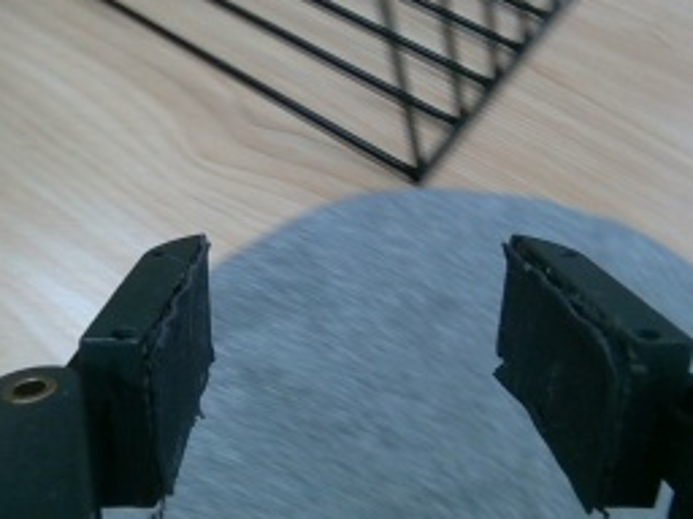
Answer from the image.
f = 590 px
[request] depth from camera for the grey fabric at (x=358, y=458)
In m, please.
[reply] Roughly 0.157 metres
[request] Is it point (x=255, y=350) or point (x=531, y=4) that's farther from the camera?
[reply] Point (x=531, y=4)
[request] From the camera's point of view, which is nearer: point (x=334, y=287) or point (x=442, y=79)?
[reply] Point (x=334, y=287)
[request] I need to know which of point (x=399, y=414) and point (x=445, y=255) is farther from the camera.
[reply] Point (x=445, y=255)
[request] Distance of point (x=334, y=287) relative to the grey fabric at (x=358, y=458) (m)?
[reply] Roughly 0.051 metres
